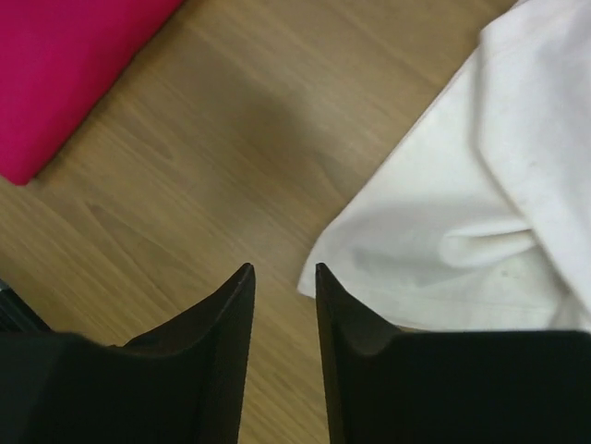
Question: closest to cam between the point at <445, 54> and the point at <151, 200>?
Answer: point at <445, 54>

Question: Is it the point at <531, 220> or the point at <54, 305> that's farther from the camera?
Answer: point at <54, 305>

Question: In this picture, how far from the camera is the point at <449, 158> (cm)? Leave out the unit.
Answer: 22.7

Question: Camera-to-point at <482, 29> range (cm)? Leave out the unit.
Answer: 21.8

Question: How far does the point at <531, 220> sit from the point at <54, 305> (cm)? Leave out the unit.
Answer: 35.2

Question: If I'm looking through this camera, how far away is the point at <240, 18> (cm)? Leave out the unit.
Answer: 24.6

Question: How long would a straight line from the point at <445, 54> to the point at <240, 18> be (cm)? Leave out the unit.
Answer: 13.8

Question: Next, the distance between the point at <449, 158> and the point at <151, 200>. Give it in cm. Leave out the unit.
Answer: 20.9

